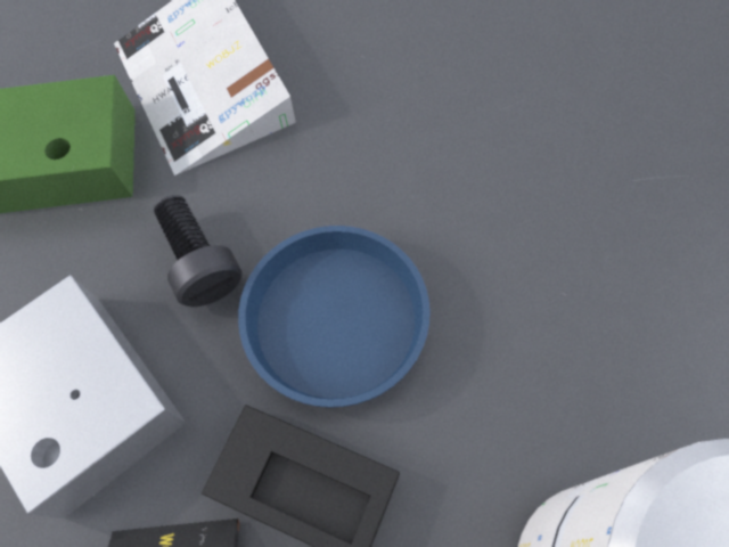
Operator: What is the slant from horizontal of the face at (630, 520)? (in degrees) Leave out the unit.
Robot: 45
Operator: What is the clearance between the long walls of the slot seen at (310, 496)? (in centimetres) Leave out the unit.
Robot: 2
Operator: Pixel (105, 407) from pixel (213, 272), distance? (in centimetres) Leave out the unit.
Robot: 7
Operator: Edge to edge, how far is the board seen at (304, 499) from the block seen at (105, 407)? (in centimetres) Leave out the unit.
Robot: 2
